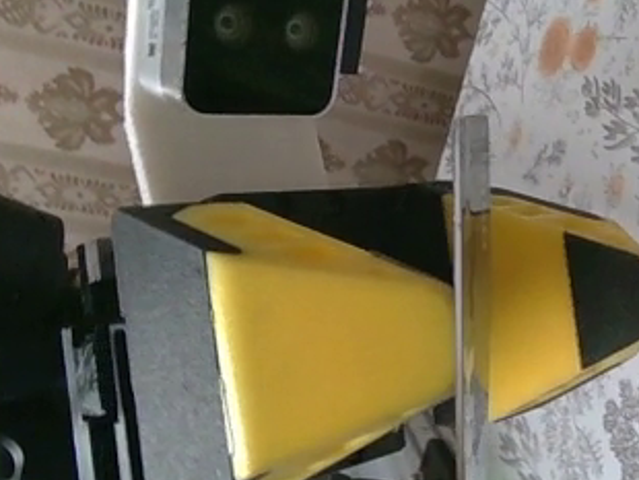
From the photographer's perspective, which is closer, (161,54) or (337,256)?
(337,256)

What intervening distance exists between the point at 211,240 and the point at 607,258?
74mm

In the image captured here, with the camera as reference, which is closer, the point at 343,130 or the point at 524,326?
the point at 524,326

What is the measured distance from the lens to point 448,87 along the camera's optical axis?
2.368 ft

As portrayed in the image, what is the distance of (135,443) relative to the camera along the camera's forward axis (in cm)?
16.8

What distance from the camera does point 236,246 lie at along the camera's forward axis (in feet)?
0.42

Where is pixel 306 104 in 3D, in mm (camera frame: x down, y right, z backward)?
(-33, -3, -198)

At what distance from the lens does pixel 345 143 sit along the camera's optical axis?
726 mm

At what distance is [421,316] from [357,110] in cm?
61.3

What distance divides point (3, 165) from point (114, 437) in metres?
0.56

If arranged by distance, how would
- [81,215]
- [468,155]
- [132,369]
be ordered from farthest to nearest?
[81,215]
[132,369]
[468,155]

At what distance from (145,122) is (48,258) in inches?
2.48

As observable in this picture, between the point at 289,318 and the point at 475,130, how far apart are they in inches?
1.77

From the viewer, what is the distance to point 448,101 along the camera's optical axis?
2.384 feet

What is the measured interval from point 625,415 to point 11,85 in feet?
1.73

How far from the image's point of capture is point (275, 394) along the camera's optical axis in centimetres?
12.1

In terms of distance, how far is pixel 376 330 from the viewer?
0.391 feet

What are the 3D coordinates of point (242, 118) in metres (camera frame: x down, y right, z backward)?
(-0.030, -0.018, -0.201)

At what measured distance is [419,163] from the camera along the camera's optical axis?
743 mm

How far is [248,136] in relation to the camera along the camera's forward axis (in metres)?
0.20

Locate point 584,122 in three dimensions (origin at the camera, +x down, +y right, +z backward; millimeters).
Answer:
(-69, 155, -455)

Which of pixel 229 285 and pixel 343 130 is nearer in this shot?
pixel 229 285

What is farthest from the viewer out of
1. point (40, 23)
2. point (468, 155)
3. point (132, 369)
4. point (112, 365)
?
point (40, 23)
